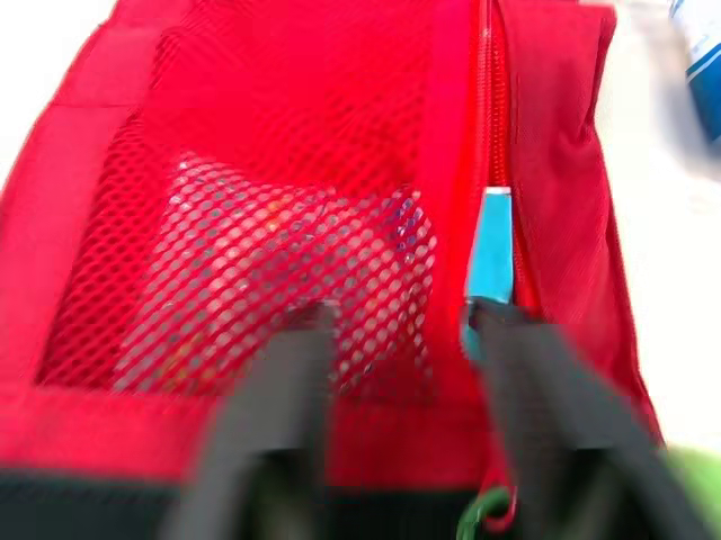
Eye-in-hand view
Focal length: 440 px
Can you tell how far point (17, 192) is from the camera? Depth: 12.8 cm.
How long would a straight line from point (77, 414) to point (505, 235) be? Estimated: 11.5 cm.
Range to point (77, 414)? Roughly 10.4 cm.
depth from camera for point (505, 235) The depth is 11.7 cm.
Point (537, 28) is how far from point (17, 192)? Roughly 16.6 cm.
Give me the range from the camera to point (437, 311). Maybe 11.0 cm.
